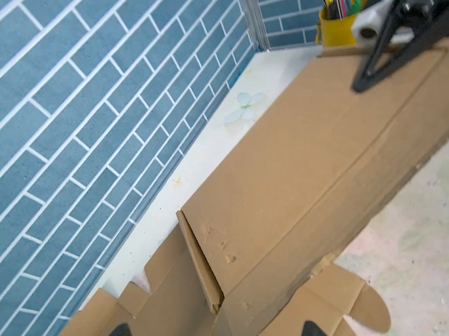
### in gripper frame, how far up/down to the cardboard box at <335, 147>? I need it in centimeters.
3.3 cm up

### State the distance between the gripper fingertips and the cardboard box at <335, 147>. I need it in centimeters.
19.1 cm

